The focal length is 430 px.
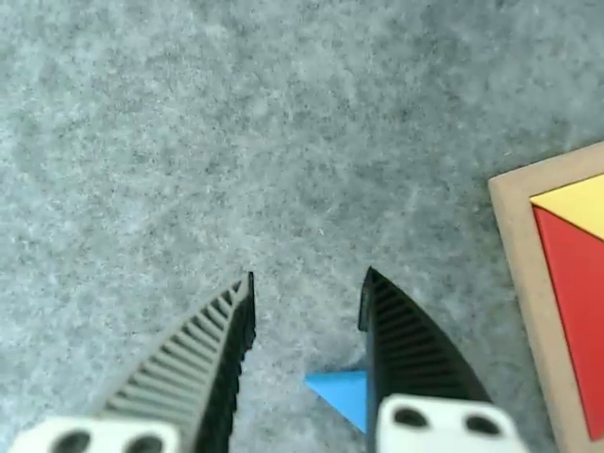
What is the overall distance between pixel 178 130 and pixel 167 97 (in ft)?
0.041

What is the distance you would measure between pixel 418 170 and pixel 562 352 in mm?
89

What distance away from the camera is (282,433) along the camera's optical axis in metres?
0.174

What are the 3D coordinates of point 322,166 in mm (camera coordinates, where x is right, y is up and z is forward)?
(8, 23, 162)

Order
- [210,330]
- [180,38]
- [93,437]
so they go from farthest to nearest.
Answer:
[180,38] > [210,330] > [93,437]

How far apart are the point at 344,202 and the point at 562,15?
10.7 cm

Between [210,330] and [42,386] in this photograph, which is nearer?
[210,330]

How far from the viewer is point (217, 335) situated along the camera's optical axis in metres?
0.098

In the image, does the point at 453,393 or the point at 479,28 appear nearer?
the point at 453,393

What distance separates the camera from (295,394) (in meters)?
0.173

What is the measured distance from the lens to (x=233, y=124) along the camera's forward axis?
0.523ft

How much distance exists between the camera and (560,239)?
0.516 ft

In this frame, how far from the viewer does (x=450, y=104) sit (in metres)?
0.161

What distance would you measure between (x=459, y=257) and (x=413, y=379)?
94mm

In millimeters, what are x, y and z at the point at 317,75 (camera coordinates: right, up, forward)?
(6, 56, 159)

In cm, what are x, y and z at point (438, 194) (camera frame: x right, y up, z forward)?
(5.3, 1.3, 16.5)

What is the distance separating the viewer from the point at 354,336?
17.0cm

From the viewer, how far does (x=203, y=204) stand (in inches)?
6.40

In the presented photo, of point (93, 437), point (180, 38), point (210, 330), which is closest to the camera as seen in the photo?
point (93, 437)

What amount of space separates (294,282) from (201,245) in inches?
1.54

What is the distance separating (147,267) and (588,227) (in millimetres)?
166

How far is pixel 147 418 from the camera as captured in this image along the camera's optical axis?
7.6 centimetres

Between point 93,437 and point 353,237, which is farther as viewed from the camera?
point 353,237
